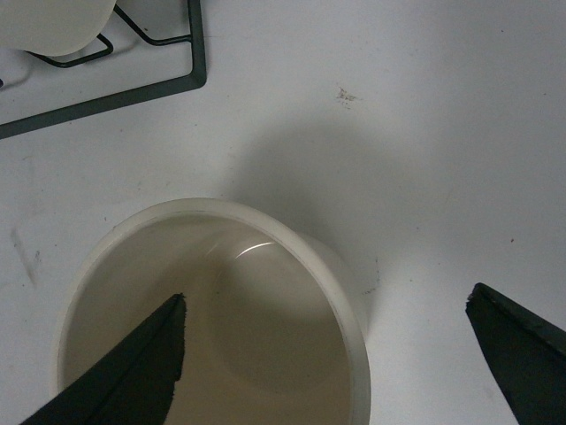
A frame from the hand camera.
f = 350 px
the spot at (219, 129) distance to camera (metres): 0.198
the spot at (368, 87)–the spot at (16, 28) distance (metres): 0.150
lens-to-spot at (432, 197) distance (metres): 0.166
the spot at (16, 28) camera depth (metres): 0.127
